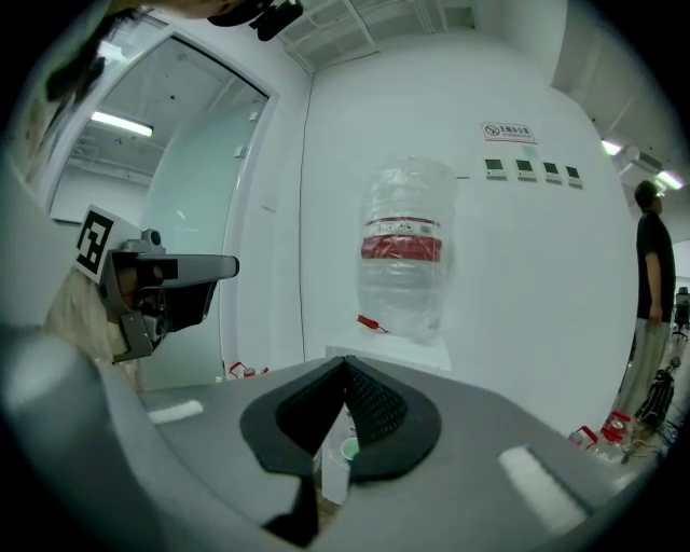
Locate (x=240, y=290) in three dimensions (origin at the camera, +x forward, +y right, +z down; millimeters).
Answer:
(813, -569, 92)

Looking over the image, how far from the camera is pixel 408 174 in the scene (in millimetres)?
369

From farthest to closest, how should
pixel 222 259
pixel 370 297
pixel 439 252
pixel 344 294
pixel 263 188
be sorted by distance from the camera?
pixel 263 188 → pixel 344 294 → pixel 370 297 → pixel 439 252 → pixel 222 259

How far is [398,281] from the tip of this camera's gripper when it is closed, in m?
0.31

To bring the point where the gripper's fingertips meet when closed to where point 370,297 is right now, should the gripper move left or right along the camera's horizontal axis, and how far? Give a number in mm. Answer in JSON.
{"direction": "right", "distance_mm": 81}

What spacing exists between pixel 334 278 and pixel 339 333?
9.94 inches

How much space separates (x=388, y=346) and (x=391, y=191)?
0.40 metres

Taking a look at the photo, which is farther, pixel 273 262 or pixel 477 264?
pixel 273 262

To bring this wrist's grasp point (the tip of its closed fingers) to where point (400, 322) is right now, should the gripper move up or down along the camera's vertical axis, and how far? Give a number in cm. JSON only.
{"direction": "down", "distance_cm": 7.3}

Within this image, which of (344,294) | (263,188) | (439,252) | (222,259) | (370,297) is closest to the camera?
(222,259)

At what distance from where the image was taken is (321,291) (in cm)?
77.3

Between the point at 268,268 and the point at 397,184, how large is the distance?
85.4cm

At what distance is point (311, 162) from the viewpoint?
0.89m

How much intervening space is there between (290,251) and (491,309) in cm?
97.0

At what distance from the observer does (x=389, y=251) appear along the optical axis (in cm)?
38.0

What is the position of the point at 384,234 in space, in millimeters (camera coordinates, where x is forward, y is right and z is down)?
(388, 101, -98)

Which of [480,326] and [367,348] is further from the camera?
[480,326]

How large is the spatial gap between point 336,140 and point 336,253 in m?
0.71

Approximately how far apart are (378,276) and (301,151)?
1.08 metres

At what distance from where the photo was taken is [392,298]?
400 millimetres

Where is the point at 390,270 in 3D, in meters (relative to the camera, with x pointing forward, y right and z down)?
(0.381, 0.113, -0.009)

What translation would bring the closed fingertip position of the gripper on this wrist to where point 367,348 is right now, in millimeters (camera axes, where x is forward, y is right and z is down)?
(268, 64, 130)

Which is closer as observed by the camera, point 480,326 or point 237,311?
point 480,326

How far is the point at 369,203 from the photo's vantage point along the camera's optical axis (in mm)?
446

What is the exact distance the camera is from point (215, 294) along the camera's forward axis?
2.413ft

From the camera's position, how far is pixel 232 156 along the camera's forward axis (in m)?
0.77

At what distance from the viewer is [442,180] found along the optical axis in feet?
1.16
